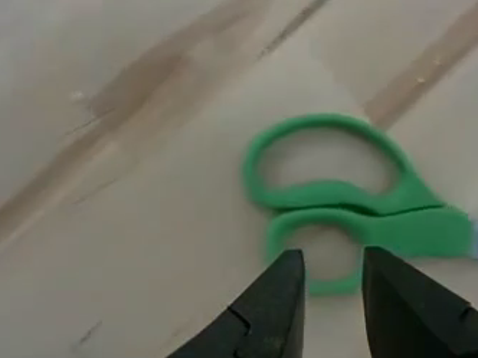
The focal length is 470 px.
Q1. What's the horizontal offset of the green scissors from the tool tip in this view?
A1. right: 26 mm

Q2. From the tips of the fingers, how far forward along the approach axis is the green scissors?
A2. 41 mm

